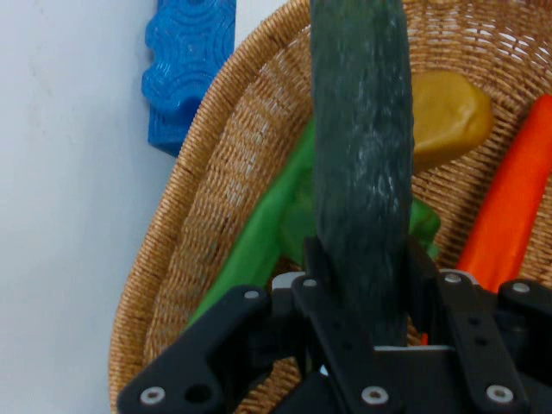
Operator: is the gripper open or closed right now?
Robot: closed around something
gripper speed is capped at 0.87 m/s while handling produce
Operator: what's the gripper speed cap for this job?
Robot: 0.87 m/s
Operator: Need depth of the yellow vegetable at column 448, row 107 from the camera. Answer in a sentence.
Robot: The camera is separated from the yellow vegetable at column 448, row 107 by 284 mm.
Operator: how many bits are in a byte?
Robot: eight
Operator: How long would a straight line from the green pepper at column 268, row 234 to the cucumber at column 362, row 165 be? Reply in plain English.
Robot: Straight-line distance, the green pepper at column 268, row 234 to the cucumber at column 362, row 165: 163 mm.
Operator: Which has the larger depth value, the basket at column 216, row 216 or the red pepper at column 509, row 208? Answer in a sentence.
Robot: Between the basket at column 216, row 216 and the red pepper at column 509, row 208, the more distant from the lens is the basket.
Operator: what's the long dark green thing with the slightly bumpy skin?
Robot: it looks like a cucumber.
Operator: Taking the spot at pixel column 419, row 398 as the reference, how far behind it is the green pepper at column 268, row 234 in depth? Answer in a sentence.
Robot: The green pepper at column 268, row 234 is more remote from the camera than the spot at pixel column 419, row 398 by 222 mm.
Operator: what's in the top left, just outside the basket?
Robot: a blue object with a swirly raised pattern
